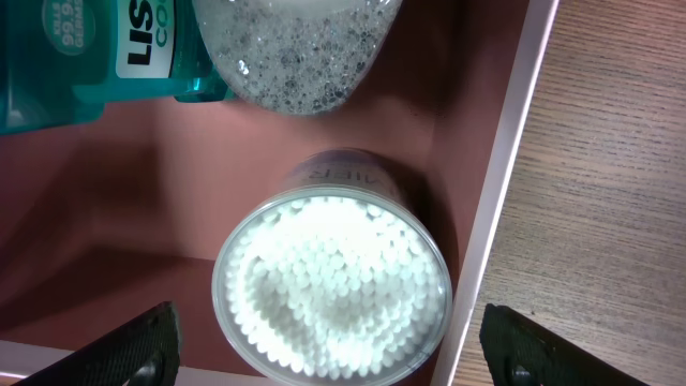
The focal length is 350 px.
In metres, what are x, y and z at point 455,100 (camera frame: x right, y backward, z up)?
(0.049, -0.148, 0.039)

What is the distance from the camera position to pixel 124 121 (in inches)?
7.29

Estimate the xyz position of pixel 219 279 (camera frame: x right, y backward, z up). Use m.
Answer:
(-0.041, -0.117, -0.029)

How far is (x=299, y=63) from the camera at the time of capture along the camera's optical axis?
0.07m

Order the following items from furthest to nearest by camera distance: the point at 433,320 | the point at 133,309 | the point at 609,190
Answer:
the point at 609,190, the point at 133,309, the point at 433,320

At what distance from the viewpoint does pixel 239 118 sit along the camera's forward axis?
181 millimetres

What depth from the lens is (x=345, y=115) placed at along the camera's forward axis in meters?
0.18

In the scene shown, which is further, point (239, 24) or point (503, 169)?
point (503, 169)

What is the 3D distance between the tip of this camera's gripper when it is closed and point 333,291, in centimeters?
2.3

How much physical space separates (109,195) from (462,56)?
199mm

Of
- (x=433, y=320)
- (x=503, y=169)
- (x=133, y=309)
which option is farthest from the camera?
(x=133, y=309)

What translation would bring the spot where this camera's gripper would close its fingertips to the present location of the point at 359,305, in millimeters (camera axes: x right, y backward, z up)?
(7, -24, -4)

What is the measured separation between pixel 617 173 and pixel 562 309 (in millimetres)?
86

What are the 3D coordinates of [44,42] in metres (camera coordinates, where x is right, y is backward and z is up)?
(-0.052, -0.061, 0.027)

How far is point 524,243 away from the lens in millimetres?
195

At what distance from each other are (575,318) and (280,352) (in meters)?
0.18

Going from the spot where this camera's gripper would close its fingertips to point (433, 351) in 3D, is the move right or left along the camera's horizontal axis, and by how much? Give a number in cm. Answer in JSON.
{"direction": "right", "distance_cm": 3.2}

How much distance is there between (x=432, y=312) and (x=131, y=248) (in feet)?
0.59

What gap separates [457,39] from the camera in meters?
0.16

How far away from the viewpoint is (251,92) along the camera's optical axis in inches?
3.04

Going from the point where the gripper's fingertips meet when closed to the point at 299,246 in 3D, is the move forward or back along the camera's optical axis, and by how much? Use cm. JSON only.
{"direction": "forward", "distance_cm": 1.8}

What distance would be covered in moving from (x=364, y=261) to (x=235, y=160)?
107mm

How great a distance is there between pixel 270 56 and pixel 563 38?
0.16 metres

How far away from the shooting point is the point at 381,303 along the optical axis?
0.386 feet

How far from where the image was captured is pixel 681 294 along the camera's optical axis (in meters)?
0.20

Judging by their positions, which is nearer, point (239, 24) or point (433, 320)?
point (239, 24)
